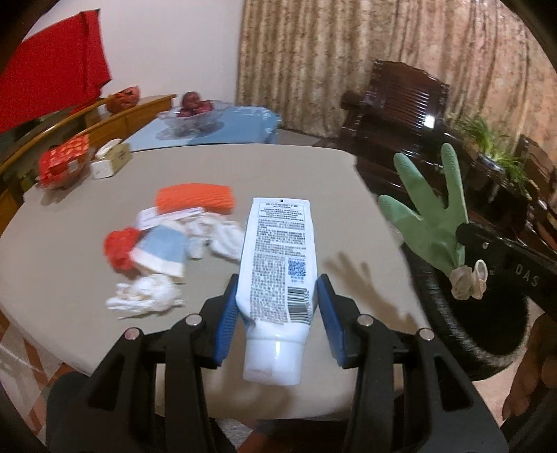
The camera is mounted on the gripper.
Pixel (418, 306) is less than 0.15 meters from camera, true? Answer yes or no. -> No
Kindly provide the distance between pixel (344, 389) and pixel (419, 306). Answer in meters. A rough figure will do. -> 0.16
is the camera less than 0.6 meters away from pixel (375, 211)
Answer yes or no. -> Yes
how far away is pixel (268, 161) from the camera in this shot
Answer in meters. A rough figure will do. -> 0.51
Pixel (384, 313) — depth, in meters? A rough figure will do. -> 0.23
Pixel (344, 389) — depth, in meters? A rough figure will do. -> 0.17
